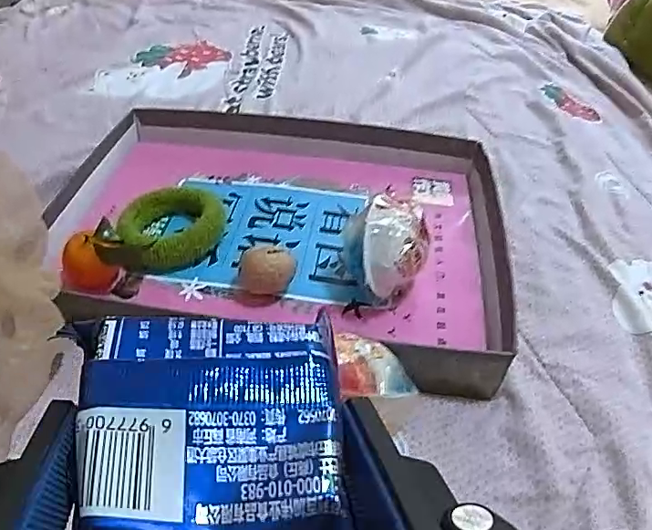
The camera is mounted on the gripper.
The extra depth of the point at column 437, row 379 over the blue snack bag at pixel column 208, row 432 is 19.3 cm.
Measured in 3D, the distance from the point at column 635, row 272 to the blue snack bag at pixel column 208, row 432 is 37.8 cm.
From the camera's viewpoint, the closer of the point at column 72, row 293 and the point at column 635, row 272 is the point at column 72, row 293.
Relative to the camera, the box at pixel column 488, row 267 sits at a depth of 35.7 cm.
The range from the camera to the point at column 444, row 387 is 29.1 cm.
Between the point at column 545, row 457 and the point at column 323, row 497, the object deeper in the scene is the point at column 545, row 457.
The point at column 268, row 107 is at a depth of 52.7 cm.
